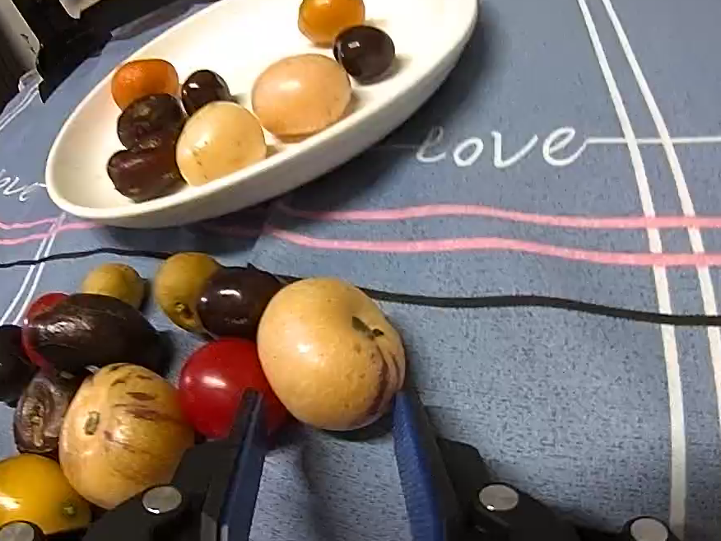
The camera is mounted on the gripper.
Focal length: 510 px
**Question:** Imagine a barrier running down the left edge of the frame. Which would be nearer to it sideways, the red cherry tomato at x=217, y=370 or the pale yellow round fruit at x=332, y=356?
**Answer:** the red cherry tomato

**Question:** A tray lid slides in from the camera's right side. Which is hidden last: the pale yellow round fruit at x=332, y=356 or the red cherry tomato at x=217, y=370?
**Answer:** the red cherry tomato

